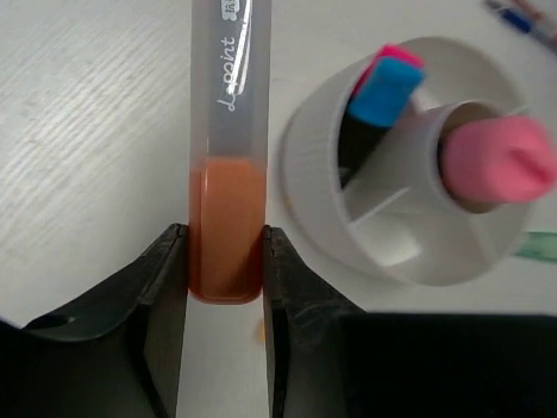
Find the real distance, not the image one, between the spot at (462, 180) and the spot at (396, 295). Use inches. 6.6 inches
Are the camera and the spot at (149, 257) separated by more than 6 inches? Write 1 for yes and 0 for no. 0
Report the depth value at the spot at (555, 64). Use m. 0.442 metres
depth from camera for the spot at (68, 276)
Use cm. 28.9 centimetres
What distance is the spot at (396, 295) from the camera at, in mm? 383 millimetres
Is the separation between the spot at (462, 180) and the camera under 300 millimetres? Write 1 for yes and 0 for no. 1
